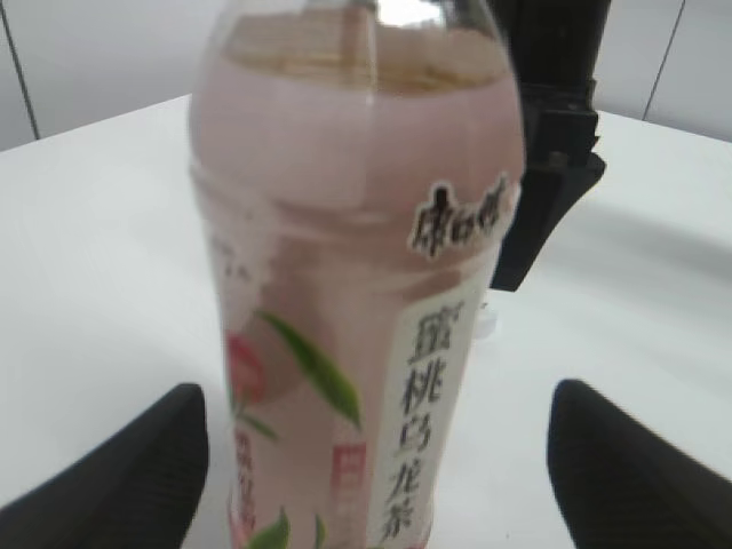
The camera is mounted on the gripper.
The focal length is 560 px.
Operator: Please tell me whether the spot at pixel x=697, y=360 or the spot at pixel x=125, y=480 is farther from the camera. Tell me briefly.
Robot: My answer is the spot at pixel x=697, y=360.
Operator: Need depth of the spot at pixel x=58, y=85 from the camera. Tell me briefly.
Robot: The depth is 56.3 centimeters.
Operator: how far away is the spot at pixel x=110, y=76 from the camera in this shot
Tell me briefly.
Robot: 59.6 centimeters or so.
